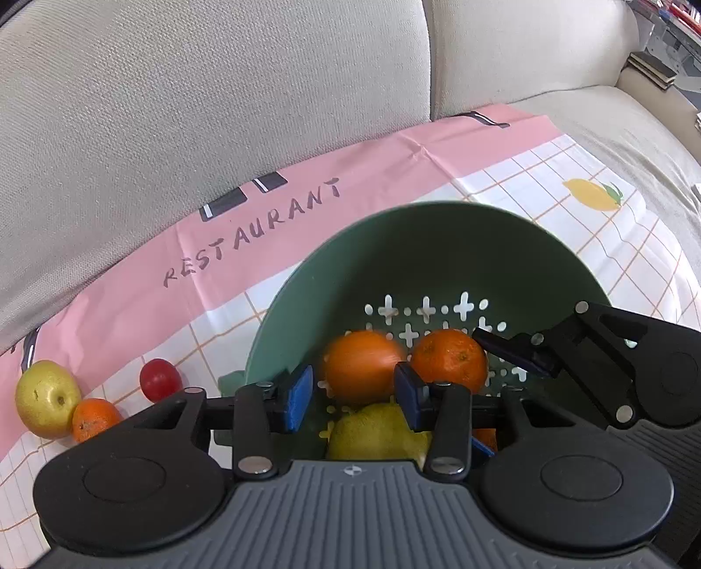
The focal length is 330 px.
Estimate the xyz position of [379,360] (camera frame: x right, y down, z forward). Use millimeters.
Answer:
(12, 31, 148)

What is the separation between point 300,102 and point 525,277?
24.9 cm

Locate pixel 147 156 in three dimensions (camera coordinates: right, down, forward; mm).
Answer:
(-177, -117, 223)

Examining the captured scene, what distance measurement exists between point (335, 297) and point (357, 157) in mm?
177

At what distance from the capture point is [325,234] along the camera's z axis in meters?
0.250

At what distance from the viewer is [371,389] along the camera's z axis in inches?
5.81

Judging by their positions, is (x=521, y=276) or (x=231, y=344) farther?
(x=231, y=344)

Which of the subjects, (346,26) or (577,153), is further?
(577,153)

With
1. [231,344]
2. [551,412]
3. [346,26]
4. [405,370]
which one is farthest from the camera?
[346,26]

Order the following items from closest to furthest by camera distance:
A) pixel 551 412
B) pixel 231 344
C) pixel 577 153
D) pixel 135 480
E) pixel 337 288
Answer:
pixel 135 480, pixel 551 412, pixel 337 288, pixel 231 344, pixel 577 153

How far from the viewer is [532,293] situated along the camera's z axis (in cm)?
18.7

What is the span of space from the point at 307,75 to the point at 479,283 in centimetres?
24.0

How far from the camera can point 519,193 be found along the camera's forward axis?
0.275 meters

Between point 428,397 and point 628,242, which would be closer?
point 428,397

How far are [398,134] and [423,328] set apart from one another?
21.4 centimetres

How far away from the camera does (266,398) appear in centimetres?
9.9

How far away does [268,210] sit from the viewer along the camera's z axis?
26.1 cm

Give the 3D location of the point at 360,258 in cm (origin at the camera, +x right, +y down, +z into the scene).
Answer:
(0.4, -1.8, 17.0)

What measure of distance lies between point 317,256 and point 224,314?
10.9cm

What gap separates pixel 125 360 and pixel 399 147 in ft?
1.007

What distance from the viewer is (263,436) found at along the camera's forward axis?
0.235 ft

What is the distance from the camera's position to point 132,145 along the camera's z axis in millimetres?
209

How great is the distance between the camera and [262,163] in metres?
0.291
